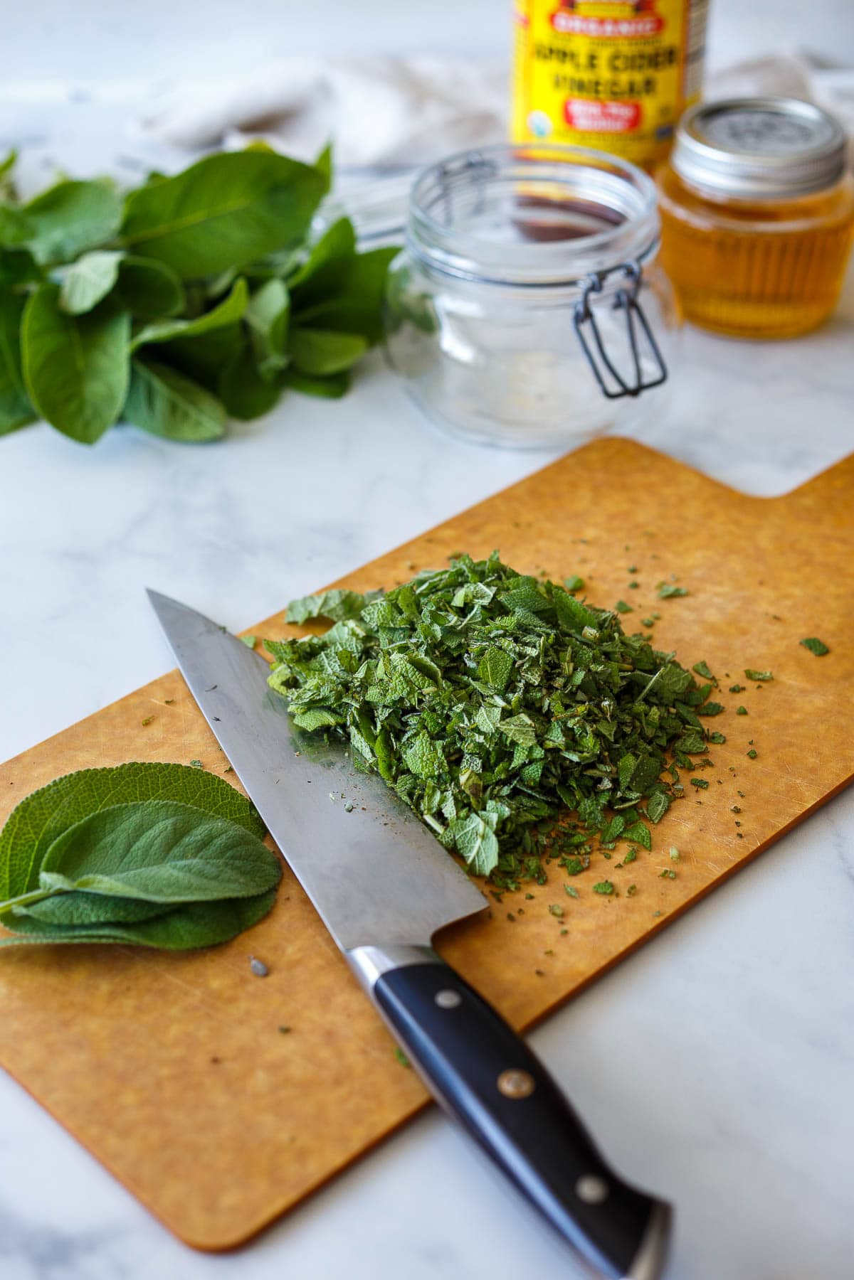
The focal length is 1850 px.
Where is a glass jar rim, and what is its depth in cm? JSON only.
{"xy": [530, 177], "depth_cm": 77.5}
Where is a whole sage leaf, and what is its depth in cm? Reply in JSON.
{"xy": [159, 854], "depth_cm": 54.9}
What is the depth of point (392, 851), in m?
0.557
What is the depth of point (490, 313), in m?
0.722
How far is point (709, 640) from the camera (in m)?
0.635
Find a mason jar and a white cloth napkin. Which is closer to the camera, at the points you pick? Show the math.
Mason jar: at (531, 297), depth ≈ 70.3 cm
White cloth napkin: at (344, 109), depth ≈ 91.4 cm
Comparison: 70.3 < 91.4
Closer to the camera: mason jar
